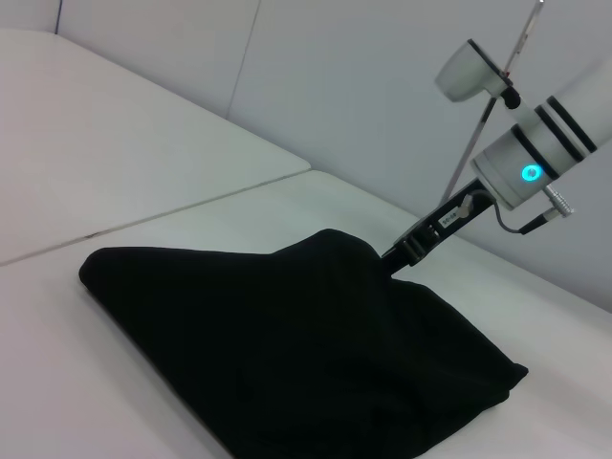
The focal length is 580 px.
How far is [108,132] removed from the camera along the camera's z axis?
2.444 ft

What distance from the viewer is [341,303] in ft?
1.68

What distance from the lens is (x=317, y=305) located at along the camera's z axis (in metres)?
0.50

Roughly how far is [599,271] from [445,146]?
26.6 centimetres

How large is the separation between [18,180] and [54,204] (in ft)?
0.16

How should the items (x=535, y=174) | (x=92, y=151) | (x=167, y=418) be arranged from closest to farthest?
(x=167, y=418) < (x=535, y=174) < (x=92, y=151)

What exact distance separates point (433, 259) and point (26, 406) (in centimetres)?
52.8

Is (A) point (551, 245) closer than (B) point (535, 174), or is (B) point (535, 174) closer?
(B) point (535, 174)

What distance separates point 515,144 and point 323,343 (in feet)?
0.76

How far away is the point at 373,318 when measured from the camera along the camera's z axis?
1.656 ft

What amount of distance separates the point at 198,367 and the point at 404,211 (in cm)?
54.0

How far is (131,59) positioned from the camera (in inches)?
41.08

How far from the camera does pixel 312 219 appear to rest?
721mm

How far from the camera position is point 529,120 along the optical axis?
0.48 metres

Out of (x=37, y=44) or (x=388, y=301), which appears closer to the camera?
(x=388, y=301)

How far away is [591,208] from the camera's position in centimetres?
77.8

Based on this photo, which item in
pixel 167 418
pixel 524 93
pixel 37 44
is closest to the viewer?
pixel 167 418

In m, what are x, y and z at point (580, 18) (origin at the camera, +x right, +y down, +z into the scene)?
(0.350, -0.268, 0.731)

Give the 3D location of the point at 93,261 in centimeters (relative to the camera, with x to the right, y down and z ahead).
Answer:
(-16.0, 2.2, 45.6)

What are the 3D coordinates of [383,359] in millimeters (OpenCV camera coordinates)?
(67, 100, 466)

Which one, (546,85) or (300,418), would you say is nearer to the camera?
(300,418)

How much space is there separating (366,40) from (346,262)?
0.44 metres

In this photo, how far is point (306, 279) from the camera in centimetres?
52.2
